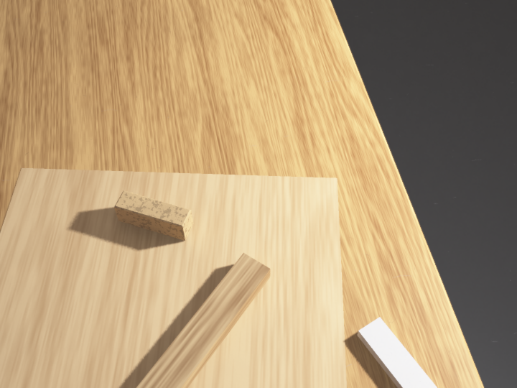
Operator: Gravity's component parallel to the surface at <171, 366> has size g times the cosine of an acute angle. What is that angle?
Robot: 90°
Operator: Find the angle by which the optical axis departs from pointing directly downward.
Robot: 35°
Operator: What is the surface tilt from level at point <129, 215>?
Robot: 89°
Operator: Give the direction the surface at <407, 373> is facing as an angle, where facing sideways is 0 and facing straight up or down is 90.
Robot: 90°
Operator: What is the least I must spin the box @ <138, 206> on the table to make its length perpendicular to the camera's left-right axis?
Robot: 72°
